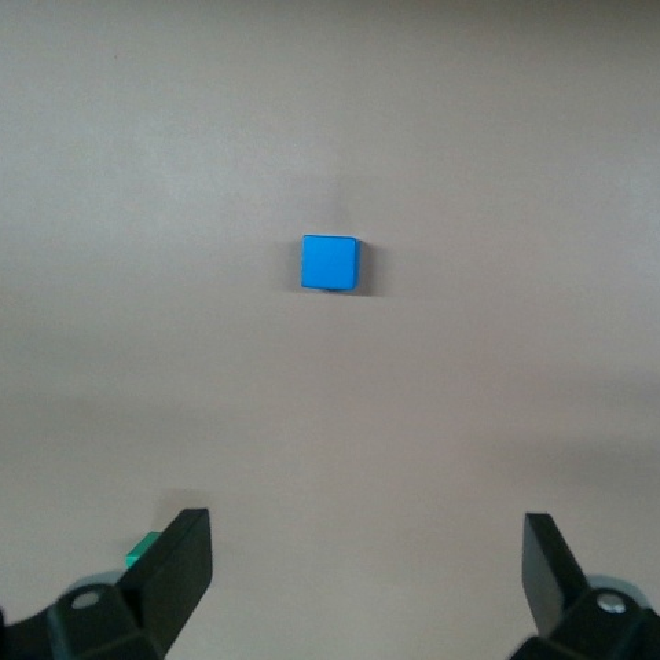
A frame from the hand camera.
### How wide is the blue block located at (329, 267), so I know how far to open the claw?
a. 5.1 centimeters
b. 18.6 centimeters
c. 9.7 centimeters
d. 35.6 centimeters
a. 5.1 centimeters

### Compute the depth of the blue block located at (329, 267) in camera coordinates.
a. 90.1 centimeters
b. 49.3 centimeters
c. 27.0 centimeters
b. 49.3 centimeters

